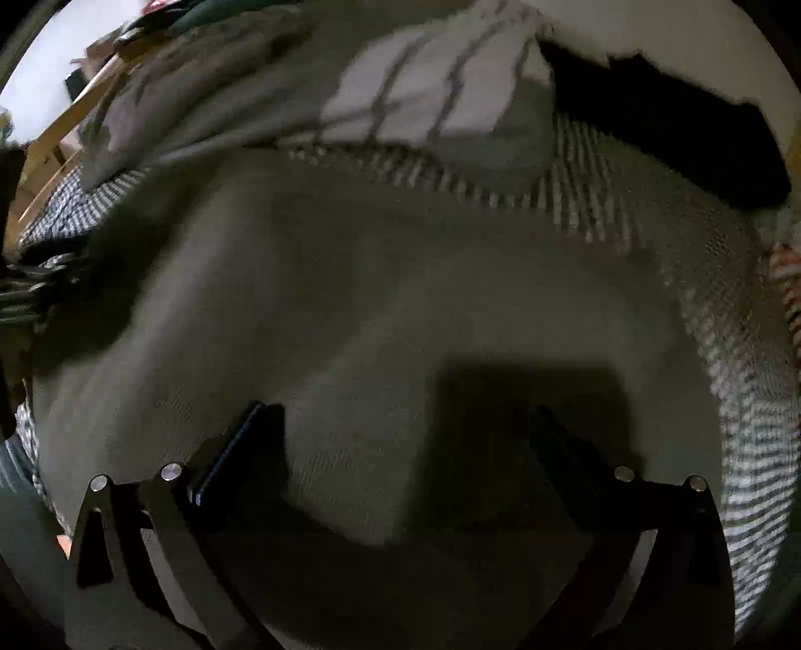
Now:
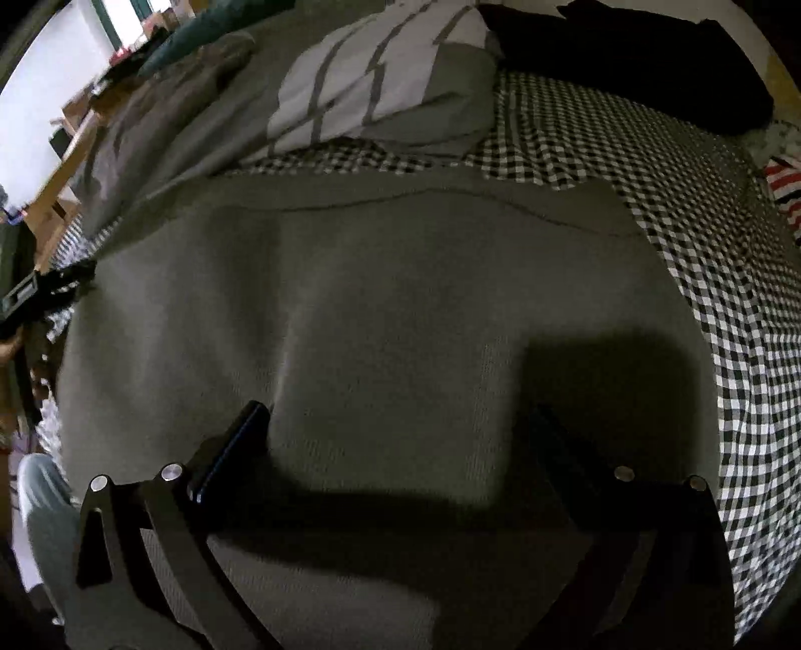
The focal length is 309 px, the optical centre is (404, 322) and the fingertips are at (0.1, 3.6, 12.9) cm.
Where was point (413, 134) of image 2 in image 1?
[475, 156]
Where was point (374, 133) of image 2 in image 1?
[437, 147]
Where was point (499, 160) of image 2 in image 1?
[553, 204]
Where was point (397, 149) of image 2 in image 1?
[455, 167]
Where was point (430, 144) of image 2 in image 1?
[490, 171]
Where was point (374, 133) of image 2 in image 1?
[437, 146]
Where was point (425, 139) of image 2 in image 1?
[487, 164]
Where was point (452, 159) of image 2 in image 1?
[509, 191]
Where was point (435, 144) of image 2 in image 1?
[495, 172]
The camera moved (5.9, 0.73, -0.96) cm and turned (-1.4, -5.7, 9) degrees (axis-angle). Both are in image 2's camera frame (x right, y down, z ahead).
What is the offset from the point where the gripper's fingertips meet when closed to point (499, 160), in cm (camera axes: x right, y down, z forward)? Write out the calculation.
In image 1: (553, 204)
Lens distortion: too large to triangulate
Depth ≈ 24.1 cm
Right of the camera ≈ 8.6 cm
Down from the camera ≈ -14.7 cm
Offset = (right, down, depth) − fingertips = (8.6, -14.7, 24.1) − (0.1, 3.6, 12.9) = (8.5, -18.3, 11.2) cm
Between the fingers? no
